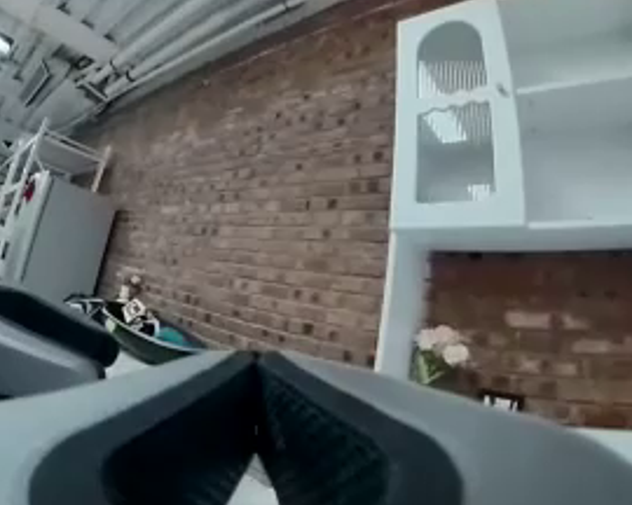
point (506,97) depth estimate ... 2.5ft
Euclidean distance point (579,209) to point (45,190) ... 8.6ft
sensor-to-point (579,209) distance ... 2.8ft
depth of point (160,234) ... 6.6ft
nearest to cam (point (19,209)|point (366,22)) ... point (366,22)
